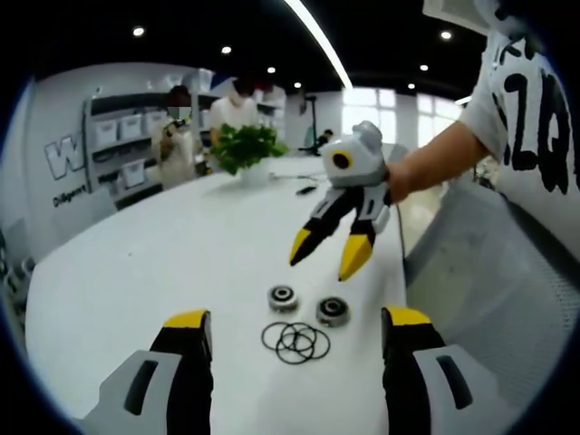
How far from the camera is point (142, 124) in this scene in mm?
1426

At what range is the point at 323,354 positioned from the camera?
17.9 centimetres

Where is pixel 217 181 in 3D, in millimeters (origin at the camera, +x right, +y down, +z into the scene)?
(-444, -240, 1048)

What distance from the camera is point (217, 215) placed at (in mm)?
569

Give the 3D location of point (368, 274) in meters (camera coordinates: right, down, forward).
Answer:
(0.126, 0.087, 0.303)

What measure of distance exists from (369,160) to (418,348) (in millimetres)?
203

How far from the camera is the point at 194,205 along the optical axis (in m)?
0.68

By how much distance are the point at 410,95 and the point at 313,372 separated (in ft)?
18.15

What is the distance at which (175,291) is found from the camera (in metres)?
0.27

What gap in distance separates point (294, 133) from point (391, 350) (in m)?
5.01

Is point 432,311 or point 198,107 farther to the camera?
point 198,107

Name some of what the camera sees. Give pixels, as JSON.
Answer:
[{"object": "rings", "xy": [296, 341]}]

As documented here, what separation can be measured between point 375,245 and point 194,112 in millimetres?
2623

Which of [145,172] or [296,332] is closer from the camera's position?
[296,332]

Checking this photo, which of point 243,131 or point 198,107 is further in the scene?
point 198,107

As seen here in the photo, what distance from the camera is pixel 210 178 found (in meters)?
1.17

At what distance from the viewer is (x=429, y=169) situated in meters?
0.25

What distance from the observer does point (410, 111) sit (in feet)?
11.78
